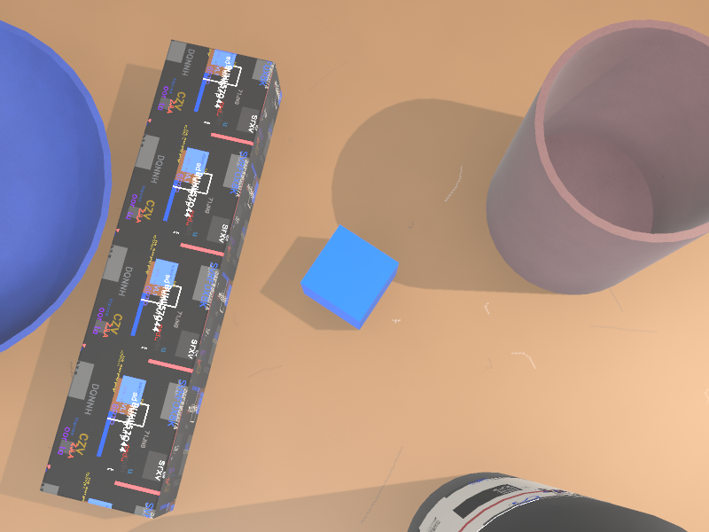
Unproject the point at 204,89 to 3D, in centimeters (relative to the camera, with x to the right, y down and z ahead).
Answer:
(-6.6, -7.7, 38.1)

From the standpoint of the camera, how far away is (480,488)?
1.026 feet

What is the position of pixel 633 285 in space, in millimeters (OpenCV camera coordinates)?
(130, 9, 406)

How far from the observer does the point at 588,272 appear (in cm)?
35.3

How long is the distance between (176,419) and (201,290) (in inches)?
2.12

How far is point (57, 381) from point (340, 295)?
138mm

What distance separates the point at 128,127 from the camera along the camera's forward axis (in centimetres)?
42.0

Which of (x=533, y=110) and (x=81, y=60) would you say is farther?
(x=81, y=60)

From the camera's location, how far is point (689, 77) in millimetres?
329

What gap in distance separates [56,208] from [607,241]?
9.84 inches

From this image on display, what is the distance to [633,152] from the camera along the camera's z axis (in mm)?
406

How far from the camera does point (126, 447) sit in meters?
0.35

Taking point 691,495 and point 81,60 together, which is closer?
point 691,495

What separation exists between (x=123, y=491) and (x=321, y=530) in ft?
0.29

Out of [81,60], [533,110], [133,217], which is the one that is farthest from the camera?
[81,60]

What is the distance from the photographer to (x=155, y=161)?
37.5cm

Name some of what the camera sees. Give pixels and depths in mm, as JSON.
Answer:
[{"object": "box", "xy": [166, 284], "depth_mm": 365}]

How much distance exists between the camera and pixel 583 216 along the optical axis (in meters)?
0.29
